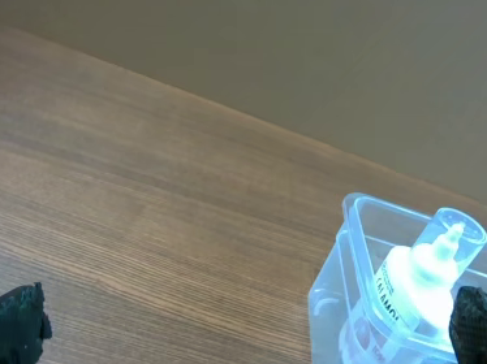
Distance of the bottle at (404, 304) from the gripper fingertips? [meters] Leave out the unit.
0.175

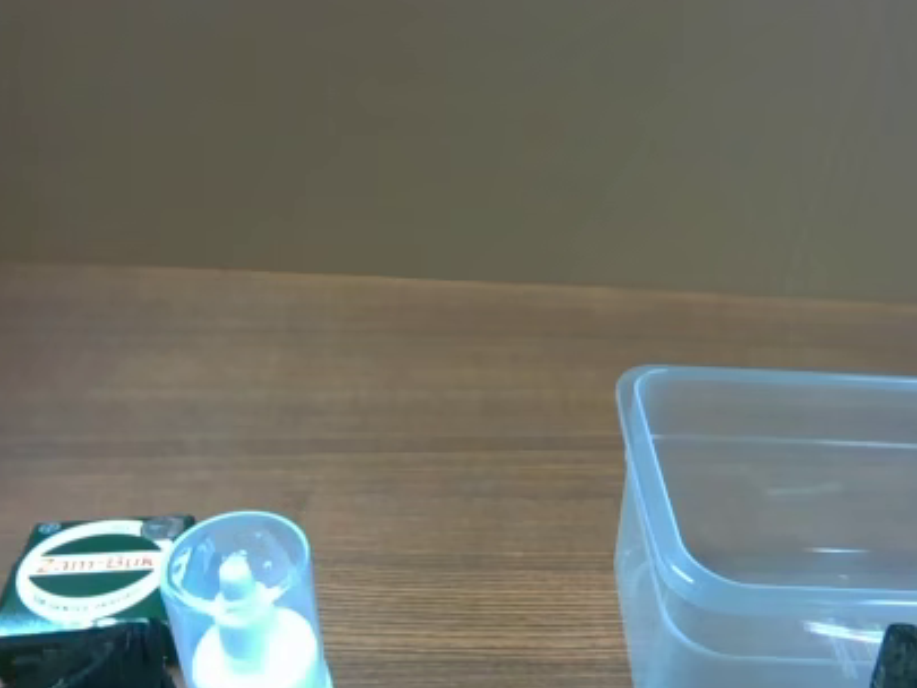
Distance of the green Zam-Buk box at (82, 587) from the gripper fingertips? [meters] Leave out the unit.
0.252

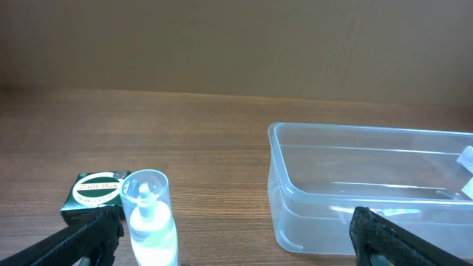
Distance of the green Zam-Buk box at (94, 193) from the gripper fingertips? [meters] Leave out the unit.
0.253

